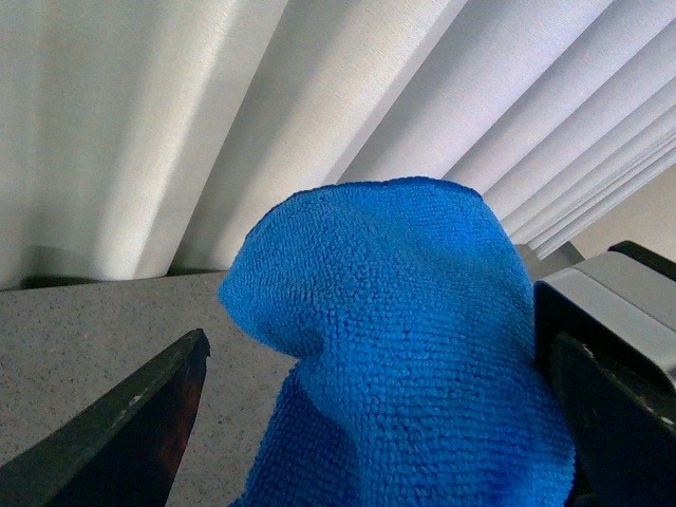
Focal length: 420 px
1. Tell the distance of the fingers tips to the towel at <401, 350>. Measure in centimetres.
0.9
